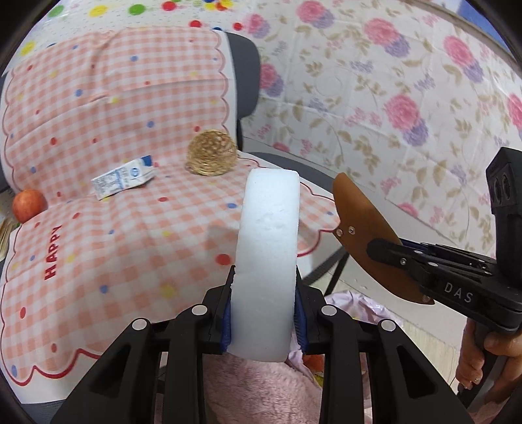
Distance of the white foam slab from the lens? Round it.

The camera depth at the white foam slab is 10 centimetres.

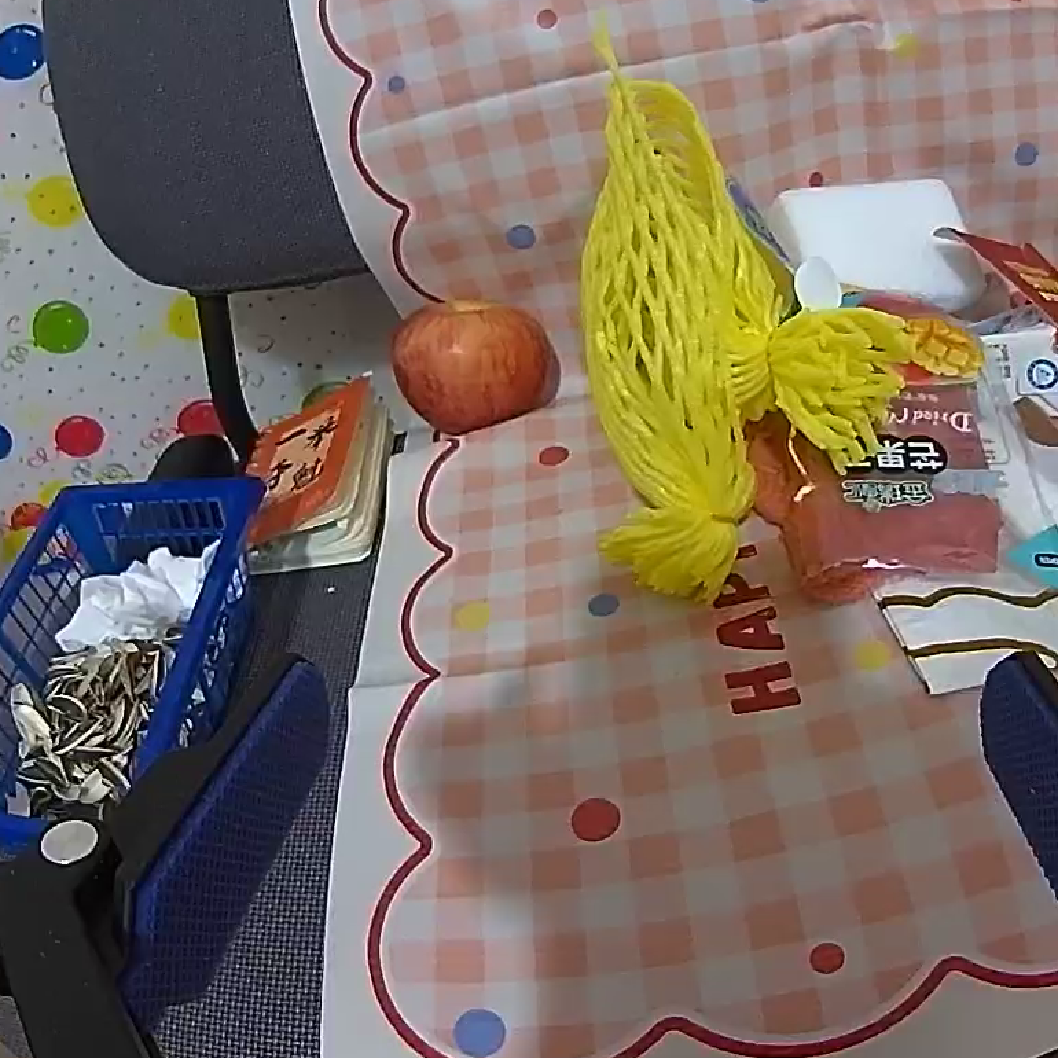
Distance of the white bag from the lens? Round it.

The camera depth at the white bag is 27 centimetres.

